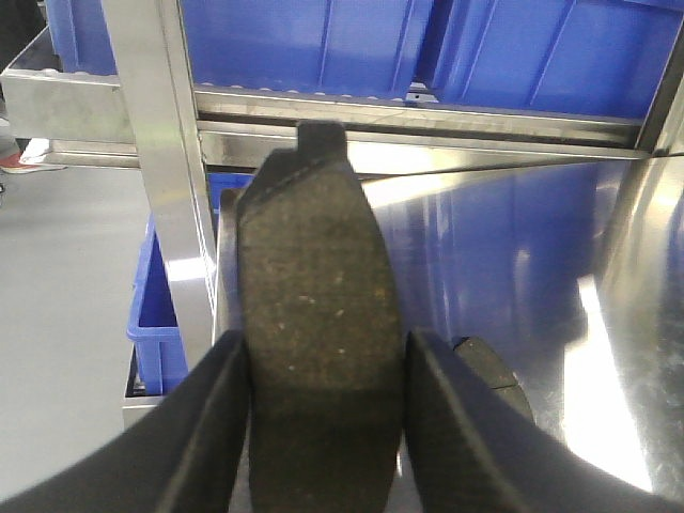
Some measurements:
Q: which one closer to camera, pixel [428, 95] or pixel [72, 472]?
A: Comparing pixel [428, 95] and pixel [72, 472], the smaller distance from the camera belongs to pixel [72, 472].
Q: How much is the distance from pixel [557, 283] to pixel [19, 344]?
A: A straight line from pixel [557, 283] to pixel [19, 344] would be 1.445 m long.
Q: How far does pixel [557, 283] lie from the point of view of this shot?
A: The camera sees pixel [557, 283] at a depth of 0.465 m.
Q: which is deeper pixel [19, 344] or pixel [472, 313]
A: Of pixel [19, 344] and pixel [472, 313], the one sitting further away is pixel [19, 344].
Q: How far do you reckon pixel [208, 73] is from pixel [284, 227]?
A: The estimated distance from pixel [284, 227] to pixel [208, 73] is 0.608 m.
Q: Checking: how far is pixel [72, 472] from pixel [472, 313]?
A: Between pixel [72, 472] and pixel [472, 313], the distance is 0.396 m.
